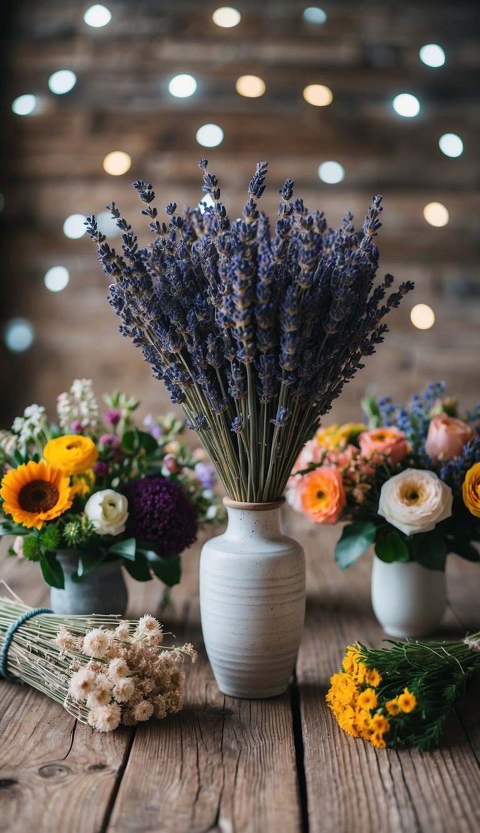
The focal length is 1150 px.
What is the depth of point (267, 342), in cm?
104.9
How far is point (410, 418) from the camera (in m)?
1.368
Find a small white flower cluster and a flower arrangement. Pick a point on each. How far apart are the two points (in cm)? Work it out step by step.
Small white flower cluster: at (125, 673), depth ≈ 106.4 cm
Flower arrangement: at (249, 319), depth ≈ 104.0 cm
Difference across the image ≈ 34.6 cm
Depth difference = 106.4 − 104.0 = 2.4 cm
Straight-line distance = √(difference across the image² + depth difference²) = √(34.6² + 2.4²) = 34.7 cm
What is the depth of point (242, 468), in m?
1.122
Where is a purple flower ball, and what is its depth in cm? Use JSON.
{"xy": [161, 514], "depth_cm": 126.7}
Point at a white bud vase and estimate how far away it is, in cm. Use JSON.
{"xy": [252, 602], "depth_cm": 110.9}
